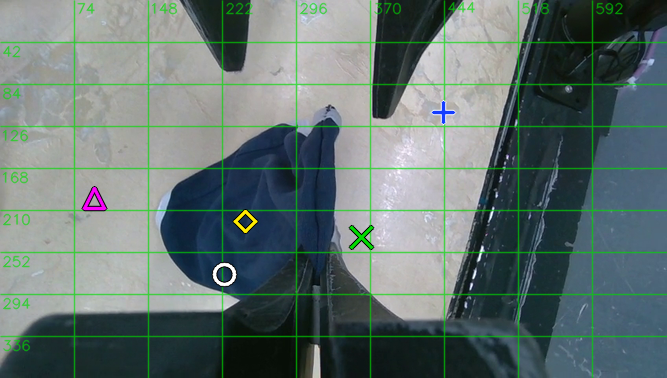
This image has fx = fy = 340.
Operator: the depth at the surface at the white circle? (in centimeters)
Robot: 26.7 cm
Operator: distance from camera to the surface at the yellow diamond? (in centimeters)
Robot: 25.8 cm
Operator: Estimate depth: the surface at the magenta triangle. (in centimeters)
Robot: 30.1 cm
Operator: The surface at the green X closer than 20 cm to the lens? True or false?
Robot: False
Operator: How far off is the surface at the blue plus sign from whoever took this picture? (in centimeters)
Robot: 38.2 cm
